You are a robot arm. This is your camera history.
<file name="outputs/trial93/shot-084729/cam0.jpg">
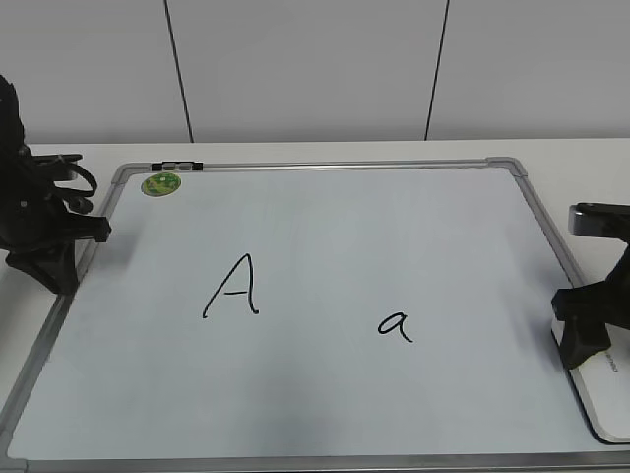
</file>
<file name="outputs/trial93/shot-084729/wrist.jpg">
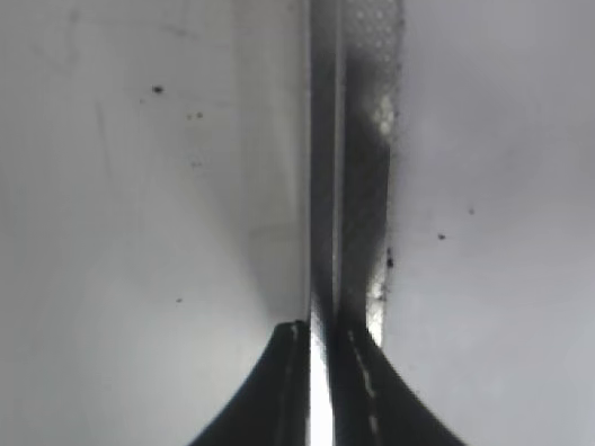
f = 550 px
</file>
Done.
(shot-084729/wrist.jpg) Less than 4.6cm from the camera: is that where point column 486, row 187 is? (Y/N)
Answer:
N
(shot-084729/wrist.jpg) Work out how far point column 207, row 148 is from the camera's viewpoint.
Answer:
~10.4cm
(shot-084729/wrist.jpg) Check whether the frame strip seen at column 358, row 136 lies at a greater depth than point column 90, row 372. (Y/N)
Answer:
N
